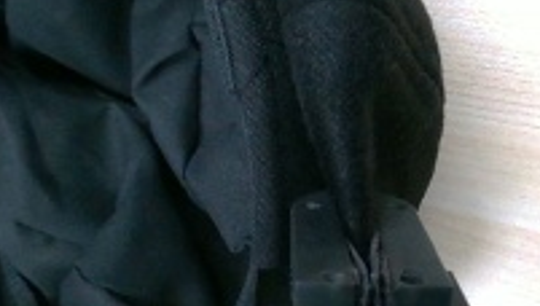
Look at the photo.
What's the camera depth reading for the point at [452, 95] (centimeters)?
Its depth is about 18.7 cm.
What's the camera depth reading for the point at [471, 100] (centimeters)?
Its depth is about 18.4 cm.
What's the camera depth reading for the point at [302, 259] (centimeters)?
Its depth is about 8.3 cm.
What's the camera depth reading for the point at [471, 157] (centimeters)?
Its depth is about 18.5 cm.
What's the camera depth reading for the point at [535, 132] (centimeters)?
Its depth is about 17.6 cm.
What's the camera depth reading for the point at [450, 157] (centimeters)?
Its depth is about 18.8 cm.
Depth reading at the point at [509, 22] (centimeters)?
The camera is 17.8 cm from the point at [509, 22].
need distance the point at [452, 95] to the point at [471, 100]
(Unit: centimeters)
approx 0.6 cm
